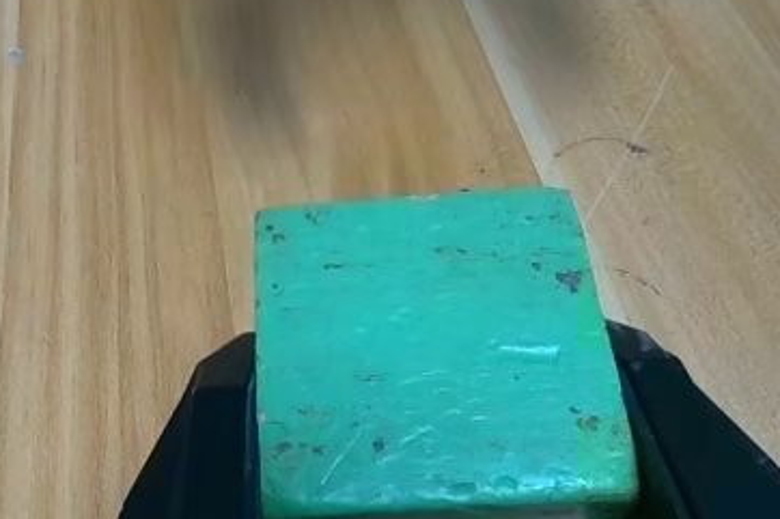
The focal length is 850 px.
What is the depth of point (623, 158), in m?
0.21
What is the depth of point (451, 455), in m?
0.10
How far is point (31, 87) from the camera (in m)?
0.26
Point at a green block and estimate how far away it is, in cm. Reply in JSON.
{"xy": [447, 438], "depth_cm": 9.6}
